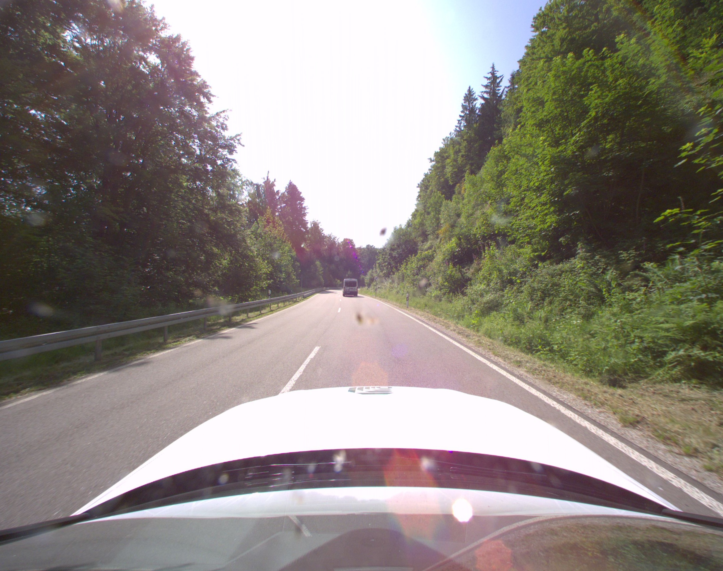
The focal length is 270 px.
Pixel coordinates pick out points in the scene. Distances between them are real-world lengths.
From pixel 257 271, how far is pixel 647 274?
23.8 m

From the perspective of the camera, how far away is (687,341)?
4.69 metres

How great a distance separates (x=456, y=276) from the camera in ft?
66.0

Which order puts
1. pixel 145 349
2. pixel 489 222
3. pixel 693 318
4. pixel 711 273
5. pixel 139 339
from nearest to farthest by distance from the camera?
pixel 693 318 → pixel 711 273 → pixel 145 349 → pixel 139 339 → pixel 489 222

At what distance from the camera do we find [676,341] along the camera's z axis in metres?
4.72

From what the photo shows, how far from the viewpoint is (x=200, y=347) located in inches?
278

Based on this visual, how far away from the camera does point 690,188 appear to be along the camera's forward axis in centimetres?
869

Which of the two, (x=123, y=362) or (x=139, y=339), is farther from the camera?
(x=139, y=339)

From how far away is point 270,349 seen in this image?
6.69 meters

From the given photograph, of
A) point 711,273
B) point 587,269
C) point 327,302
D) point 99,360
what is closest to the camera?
point 711,273

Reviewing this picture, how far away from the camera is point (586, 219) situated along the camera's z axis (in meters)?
10.3

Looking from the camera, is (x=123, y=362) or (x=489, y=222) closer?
(x=123, y=362)

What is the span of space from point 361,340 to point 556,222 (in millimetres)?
9047

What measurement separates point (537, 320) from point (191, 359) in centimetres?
899

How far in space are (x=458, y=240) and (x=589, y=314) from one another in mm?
15541

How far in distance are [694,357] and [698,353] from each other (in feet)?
0.28

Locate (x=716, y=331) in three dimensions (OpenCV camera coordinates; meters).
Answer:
(5.73, 0.77, 4.43)

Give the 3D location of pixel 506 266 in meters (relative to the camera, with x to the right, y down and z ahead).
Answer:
(7.01, -0.88, 13.59)

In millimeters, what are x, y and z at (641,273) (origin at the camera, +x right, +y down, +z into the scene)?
(6427, -246, 6314)

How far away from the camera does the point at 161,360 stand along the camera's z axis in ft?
19.5

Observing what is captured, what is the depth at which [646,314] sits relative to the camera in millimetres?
5484

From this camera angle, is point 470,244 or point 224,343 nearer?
point 224,343

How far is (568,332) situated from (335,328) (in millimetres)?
6800
